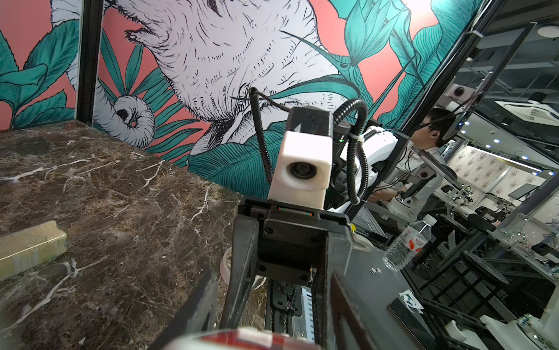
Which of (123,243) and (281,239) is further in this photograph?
(123,243)

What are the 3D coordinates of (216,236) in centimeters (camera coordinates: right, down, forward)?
(-14.4, 16.1, 49.9)

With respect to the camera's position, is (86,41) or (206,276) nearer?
(206,276)

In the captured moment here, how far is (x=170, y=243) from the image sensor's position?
42.8 cm

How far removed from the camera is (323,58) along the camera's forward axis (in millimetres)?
587

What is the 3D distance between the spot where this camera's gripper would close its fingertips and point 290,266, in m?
0.095

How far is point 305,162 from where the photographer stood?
11.8 centimetres

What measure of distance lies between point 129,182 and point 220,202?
0.243 m

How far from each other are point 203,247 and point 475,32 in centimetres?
88.0

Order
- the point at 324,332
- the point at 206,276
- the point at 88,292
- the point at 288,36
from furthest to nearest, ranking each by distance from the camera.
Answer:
1. the point at 288,36
2. the point at 88,292
3. the point at 206,276
4. the point at 324,332

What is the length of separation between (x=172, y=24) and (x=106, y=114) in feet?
1.255

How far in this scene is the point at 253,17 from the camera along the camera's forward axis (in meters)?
0.564

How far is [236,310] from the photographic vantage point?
0.075 metres

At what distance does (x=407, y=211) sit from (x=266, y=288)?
1.080 m

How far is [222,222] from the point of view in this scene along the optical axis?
1.796 ft

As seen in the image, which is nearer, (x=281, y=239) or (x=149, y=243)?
(x=281, y=239)

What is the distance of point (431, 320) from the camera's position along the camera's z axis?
587 millimetres

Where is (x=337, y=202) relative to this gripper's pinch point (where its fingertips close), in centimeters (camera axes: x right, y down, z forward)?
(9.6, -0.4, 19.5)

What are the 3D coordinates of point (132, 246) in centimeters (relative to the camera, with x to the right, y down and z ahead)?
(-27.7, 14.3, 38.5)

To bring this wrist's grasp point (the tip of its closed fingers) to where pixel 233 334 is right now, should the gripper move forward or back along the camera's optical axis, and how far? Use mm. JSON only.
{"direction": "back", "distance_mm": 27}

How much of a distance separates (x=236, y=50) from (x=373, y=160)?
19.46 inches

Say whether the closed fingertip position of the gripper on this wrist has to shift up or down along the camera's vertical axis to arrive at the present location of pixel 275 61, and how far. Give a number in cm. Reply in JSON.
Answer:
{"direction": "up", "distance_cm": 35.8}

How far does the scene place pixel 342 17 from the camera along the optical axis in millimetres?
547

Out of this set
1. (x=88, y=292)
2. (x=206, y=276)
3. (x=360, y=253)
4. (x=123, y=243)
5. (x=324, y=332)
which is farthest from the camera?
(x=360, y=253)

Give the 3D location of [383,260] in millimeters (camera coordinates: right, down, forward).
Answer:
(420, 324, 742)

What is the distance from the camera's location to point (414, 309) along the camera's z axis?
1.939 feet

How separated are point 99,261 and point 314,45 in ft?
2.260
